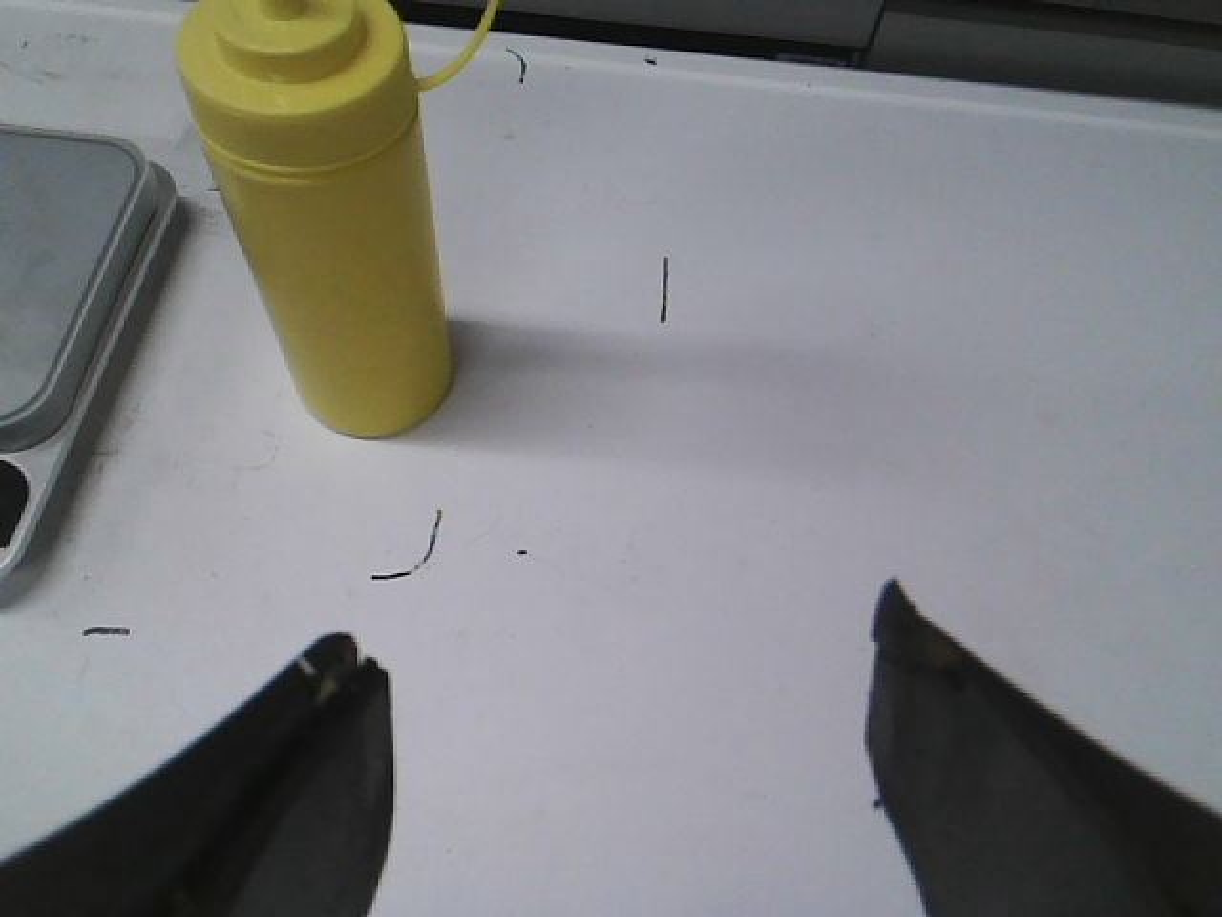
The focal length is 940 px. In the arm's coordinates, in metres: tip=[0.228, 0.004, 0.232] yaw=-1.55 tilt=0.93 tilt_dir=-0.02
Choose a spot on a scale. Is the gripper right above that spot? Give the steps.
Scale: at (90, 209)
Where the gripper would land: (596, 912)
Gap right in the image ≈ -0.203 m
Gap up in the image ≈ 0.251 m
Image right, in the arm's axes = (cos(yaw), sin(yaw)) = (cos(-1.55), sin(-1.55)) = (0.021, -1.000)
Image up, in the arm's axes = (-sin(yaw), cos(yaw)) = (1.000, 0.021)
Move = gap right × image right + gap up × image up = -0.203 × (0.021, -1.000) + 0.251 × (1.000, 0.021) = (0.247, 0.208) m
Target = tip + move = (0.228, 0.004) + (0.247, 0.208) = (0.475, 0.212) m
Distance to move = √(0.247² + 0.208²) = 0.323 m
Lined up (within 0.02 m)? 0.323 ≥ 0.02, so no
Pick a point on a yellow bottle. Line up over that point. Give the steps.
Yellow bottle: at (302, 90)
Where the gripper would land: (596, 912)
Gap right in the image ≈ -0.078 m
Gap up in the image ≈ 0.174 m
Image right, in the arm's axes = (cos(yaw), sin(yaw)) = (cos(-1.55), sin(-1.55)) = (0.021, -1.000)
Image up, in the arm's axes = (-sin(yaw), cos(yaw)) = (1.000, 0.021)
Move = gap right × image right + gap up × image up = -0.078 × (0.021, -1.000) + 0.174 × (1.000, 0.021) = (0.172, 0.082) m
Target = tip + move = (0.228, 0.004) + (0.172, 0.082) = (0.400, 0.086) m
Distance to move = √(0.172² + 0.082²) = 0.191 m
Lined up already (within 0.02 m)? 0.191 ≥ 0.02, so no
